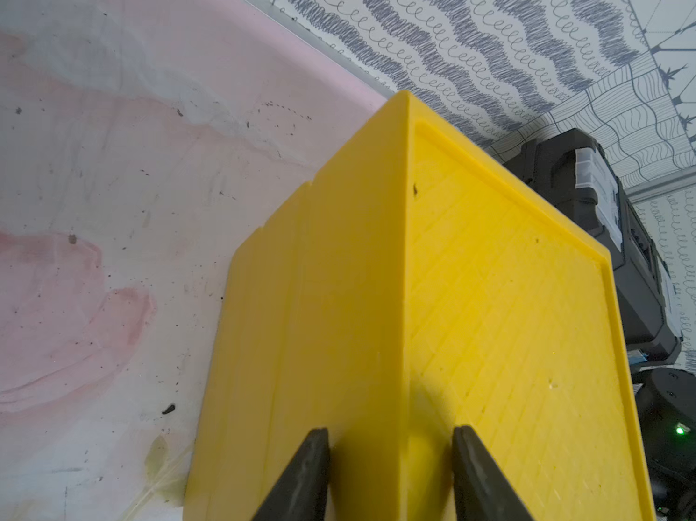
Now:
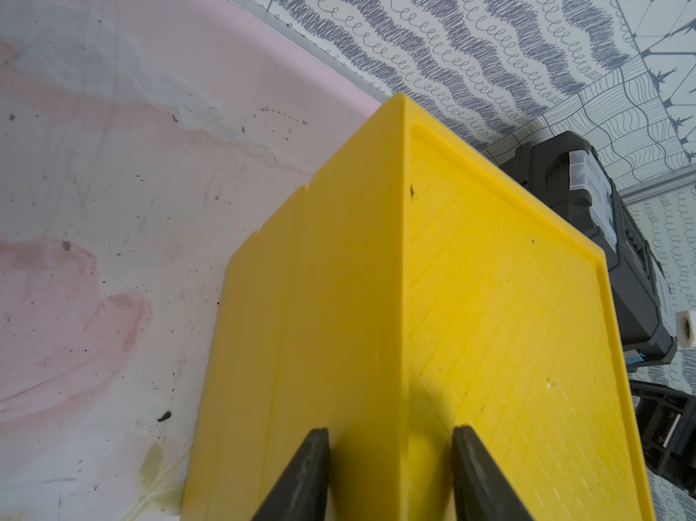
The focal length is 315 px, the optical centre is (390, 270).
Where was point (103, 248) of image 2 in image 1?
[109, 242]
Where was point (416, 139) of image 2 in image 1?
[420, 137]
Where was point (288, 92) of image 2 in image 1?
[293, 87]
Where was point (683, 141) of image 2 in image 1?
[692, 139]
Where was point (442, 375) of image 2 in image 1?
[443, 375]
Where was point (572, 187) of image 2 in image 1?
[578, 185]
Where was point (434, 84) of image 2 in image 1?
[440, 80]
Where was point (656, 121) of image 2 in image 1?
[665, 119]
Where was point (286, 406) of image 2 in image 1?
[288, 402]
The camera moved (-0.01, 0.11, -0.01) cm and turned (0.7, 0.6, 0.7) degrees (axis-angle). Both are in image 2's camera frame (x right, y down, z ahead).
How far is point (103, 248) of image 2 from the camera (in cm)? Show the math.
In image 1: (109, 242)
Lens distortion: small
With the camera's turn undone = (109, 242) rotated by (-0.7, -0.6, -0.7) degrees = (103, 249)
Disparity in y = 249 - 248 = 1 px, too small to triangulate
Estimated depth ≈ 22.2 cm
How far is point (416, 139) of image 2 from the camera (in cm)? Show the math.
In image 1: (420, 137)
Lens distortion: small, but non-square pixels can throw off triangulation
Estimated depth ≈ 11.9 cm
